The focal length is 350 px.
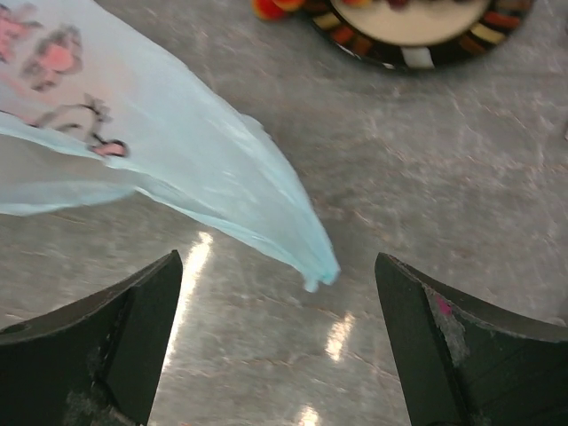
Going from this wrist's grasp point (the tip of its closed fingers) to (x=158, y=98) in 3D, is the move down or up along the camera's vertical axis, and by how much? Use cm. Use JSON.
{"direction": "up", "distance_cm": 8.5}

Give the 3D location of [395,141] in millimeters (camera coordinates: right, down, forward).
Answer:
(101, -64, 308)

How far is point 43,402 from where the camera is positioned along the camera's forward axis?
6.4 centimetres

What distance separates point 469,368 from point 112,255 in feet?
0.977

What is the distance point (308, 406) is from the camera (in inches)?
10.87

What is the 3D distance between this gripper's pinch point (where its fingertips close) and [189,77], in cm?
11.9

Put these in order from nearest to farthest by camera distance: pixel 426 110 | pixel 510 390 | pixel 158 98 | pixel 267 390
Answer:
pixel 510 390 → pixel 158 98 → pixel 267 390 → pixel 426 110

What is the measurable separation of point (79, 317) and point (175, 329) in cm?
22.5

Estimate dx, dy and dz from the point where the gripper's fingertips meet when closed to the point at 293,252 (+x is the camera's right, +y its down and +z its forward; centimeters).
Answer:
(0.7, -0.1, 2.9)

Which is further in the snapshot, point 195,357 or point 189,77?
point 195,357

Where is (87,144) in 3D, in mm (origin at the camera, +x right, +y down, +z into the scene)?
(-105, -38, 185)

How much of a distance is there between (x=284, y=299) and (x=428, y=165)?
0.171m

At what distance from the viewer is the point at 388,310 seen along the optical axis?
13.2cm

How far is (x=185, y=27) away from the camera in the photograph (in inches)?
13.30

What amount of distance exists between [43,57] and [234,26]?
179 millimetres

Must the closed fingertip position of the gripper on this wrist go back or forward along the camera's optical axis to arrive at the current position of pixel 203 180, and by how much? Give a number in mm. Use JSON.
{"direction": "forward", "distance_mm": 31}

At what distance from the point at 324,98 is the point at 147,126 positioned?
18.1 cm

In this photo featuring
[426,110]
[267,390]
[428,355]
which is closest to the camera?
[428,355]

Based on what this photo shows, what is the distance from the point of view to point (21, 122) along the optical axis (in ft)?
0.616

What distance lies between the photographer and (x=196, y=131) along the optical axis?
0.608 ft

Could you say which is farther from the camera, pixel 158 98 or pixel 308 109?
pixel 308 109

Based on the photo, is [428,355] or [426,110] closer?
[428,355]

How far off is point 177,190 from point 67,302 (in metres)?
0.199

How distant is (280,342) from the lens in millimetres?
285

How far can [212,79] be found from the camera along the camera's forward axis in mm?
327

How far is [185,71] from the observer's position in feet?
0.644

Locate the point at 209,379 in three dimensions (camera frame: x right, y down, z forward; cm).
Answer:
(-6.0, 13.6, 28.3)
